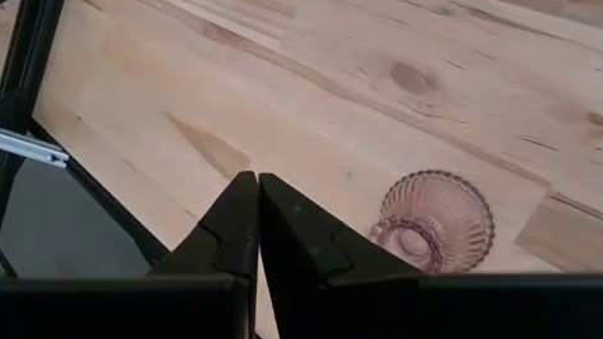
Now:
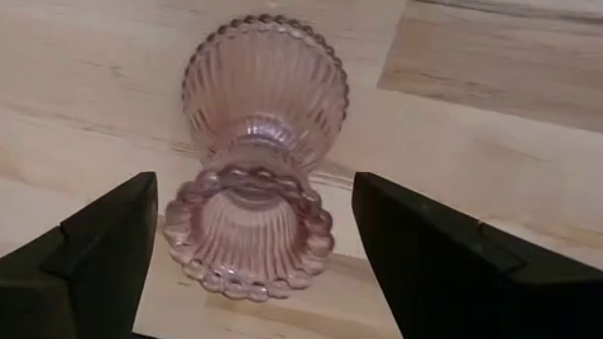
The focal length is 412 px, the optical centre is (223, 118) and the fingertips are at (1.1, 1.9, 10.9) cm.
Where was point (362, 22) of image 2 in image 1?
[511, 197]
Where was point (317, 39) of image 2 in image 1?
[479, 197]
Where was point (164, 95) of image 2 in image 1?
[372, 199]
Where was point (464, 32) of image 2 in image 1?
[588, 229]
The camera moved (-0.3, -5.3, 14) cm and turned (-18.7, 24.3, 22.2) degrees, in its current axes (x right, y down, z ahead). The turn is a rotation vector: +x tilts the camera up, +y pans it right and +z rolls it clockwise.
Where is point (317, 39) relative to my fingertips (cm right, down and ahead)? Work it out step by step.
Same point in image 1: (479, 197)
Lens distortion: small
Corrected for the turn = (479, 197) rotated by (18.7, -24.3, -22.2) degrees = (268, 2)
Shift in x = 268 - 317 = -49 px
Pixels from centre = 268 - 223 = 45 px
Depth = (focal length · move right - pixels from centre · move ahead) / shift = (412 · (-0.3) - 45 · 14) / (-49) = (-123.6 - 630) / (-49) = -753.6 / (-49) = 15.4 cm
Right of the camera = (x - centre x) · depth / focal length = (317 - 223) · 15.4 / 412 = 3.5 cm
Down from the camera = (y - centre y) · depth / focal length = (39 - 118) · 15.4 / 412 = -3.0 cm
Offset = (right, down, depth) - fingertips = (3.5, -3.0, 15.4) - (1.1, 1.9, 10.9) = (2.4, -4.9, 4.5) cm
Would closing now pinch that exact spot? no
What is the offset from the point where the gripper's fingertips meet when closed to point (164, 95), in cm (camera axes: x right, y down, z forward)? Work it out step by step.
Same point in image 1: (372, 199)
Lens distortion: small
Corrected for the turn = (372, 199) rotated by (18.7, -24.3, -22.2) degrees = (187, 38)
Shift in y = 38 - 95 = -57 px
Pixels from centre = 38 - 118 = -80 px
Depth = (focal length · move down - pixels from centre · move ahead) / shift = (412 · (-5.3) - (-80) · 14) / (-57) = (-2183.6 - (-1120)) / (-57) = -1063.6 / (-57) = 18.7 cm
Right of the camera = (x - centre x) · depth / focal length = (164 - 223) · 18.7 / 412 = -2.7 cm
Down from the camera = (y - centre y) · depth / focal length = (95 - 118) · 18.7 / 412 = -1.0 cm
Offset = (right, down, depth) - fingertips = (-2.7, -1.0, 18.7) - (1.1, 1.9, 10.9) = (-3.8, -2.9, 7.8) cm
Would closing now pinch that exact spot? no
